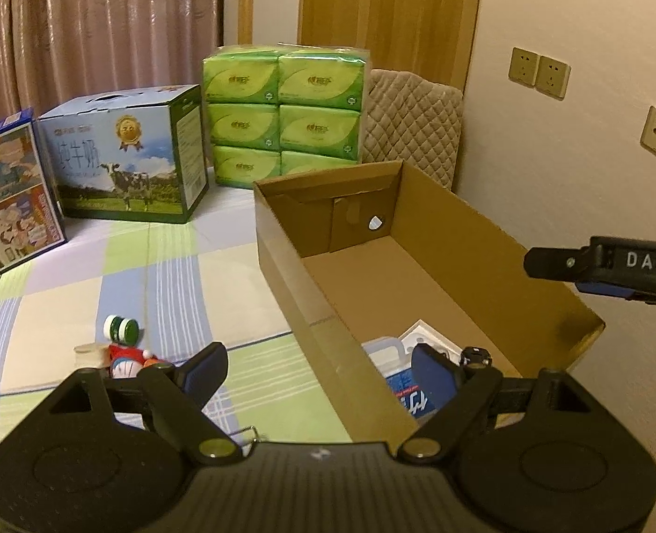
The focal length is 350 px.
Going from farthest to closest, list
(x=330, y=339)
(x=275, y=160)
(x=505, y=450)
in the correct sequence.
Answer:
(x=275, y=160) → (x=330, y=339) → (x=505, y=450)

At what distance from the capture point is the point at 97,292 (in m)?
0.404

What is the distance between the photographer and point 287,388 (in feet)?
1.102

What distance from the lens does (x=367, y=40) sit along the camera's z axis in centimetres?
65.4

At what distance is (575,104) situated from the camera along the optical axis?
1.896 ft

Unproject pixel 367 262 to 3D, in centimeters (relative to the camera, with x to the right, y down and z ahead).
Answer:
(5.6, -0.5, 49.1)

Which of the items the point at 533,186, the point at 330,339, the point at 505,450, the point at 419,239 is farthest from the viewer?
the point at 533,186

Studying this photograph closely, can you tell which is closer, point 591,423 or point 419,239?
point 591,423

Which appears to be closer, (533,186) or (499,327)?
(499,327)

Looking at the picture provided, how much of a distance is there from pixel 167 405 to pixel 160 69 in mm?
1457

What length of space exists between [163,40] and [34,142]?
1010mm

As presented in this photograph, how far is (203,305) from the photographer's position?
410 millimetres

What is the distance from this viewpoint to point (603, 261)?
134mm

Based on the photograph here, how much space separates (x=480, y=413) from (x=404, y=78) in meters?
0.802

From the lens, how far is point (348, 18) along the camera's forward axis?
1.982 ft

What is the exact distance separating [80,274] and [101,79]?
1.116m

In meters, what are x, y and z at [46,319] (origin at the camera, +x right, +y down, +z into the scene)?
(-0.378, 0.073, 0.353)

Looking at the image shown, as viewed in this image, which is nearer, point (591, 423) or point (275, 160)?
point (591, 423)

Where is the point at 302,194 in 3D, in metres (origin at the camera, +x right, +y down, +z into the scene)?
(-0.031, -0.088, 0.421)

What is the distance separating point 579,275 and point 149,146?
0.521m

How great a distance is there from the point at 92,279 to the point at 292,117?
0.394 metres

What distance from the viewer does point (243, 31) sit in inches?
33.06

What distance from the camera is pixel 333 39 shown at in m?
0.623
